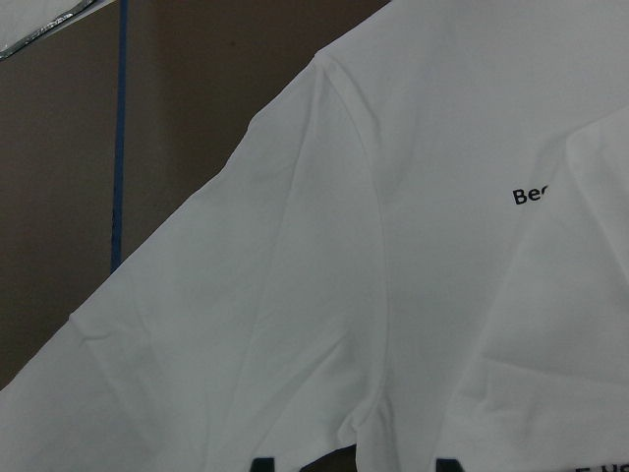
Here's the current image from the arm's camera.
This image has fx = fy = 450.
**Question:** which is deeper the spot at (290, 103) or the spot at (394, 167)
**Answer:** The spot at (290, 103).

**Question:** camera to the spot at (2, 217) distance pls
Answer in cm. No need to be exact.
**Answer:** 44 cm.

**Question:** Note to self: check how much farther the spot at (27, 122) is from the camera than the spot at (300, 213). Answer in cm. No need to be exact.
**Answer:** 16 cm.

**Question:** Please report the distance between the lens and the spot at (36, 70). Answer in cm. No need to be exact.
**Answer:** 48 cm.

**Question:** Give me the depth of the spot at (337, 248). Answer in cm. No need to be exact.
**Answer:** 29 cm.

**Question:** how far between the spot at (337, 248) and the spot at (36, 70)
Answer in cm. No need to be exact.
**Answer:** 41 cm.

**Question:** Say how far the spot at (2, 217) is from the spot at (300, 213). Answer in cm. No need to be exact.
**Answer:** 32 cm.

